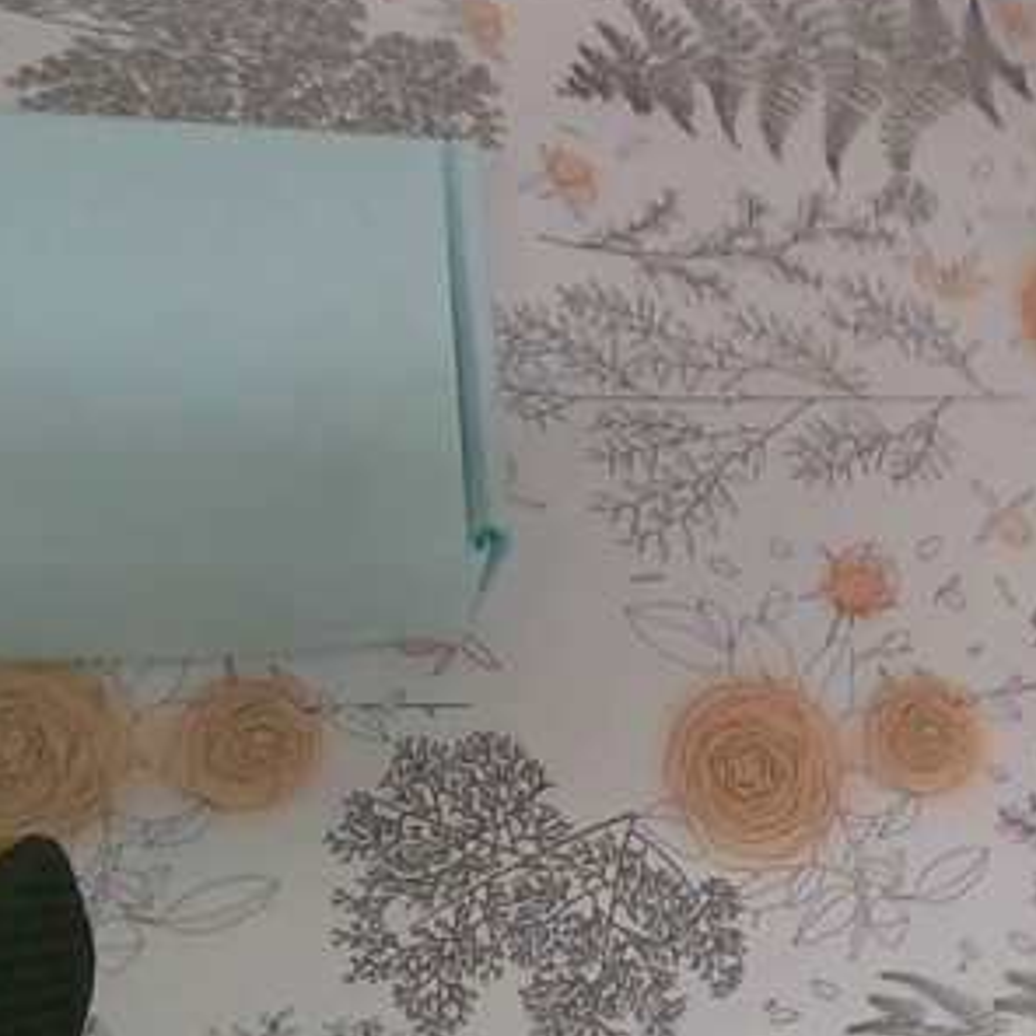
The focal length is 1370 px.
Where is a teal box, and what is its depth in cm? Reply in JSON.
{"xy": [40, 379], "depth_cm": 25.1}
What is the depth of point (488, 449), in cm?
26.9
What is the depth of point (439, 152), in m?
0.306
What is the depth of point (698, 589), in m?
0.316
